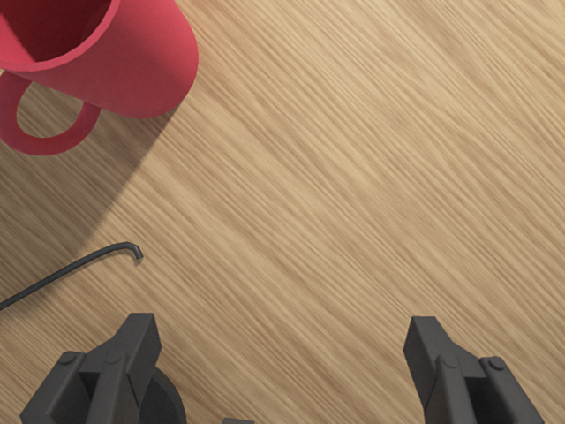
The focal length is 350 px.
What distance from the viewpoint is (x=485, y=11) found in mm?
229

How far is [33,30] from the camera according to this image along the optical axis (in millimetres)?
192

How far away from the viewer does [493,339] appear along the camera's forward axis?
247 millimetres

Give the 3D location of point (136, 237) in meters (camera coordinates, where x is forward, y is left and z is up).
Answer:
(0.247, 0.102, -0.018)

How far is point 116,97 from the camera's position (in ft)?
0.610

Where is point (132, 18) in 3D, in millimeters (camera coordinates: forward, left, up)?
(145, 62, 80)

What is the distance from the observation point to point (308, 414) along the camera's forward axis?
0.255 meters

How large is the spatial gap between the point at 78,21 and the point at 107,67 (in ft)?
0.349

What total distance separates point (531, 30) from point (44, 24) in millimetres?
298

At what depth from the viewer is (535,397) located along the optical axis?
0.250 metres

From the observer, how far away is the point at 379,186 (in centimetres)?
24.0

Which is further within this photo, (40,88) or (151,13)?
(40,88)

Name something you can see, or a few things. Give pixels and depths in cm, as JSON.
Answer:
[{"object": "mug", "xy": [101, 71], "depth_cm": 15.4}]

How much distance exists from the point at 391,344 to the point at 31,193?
27.4cm

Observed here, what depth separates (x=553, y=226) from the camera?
0.785 ft

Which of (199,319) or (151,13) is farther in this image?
(199,319)

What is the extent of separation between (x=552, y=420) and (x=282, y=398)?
7.58 inches
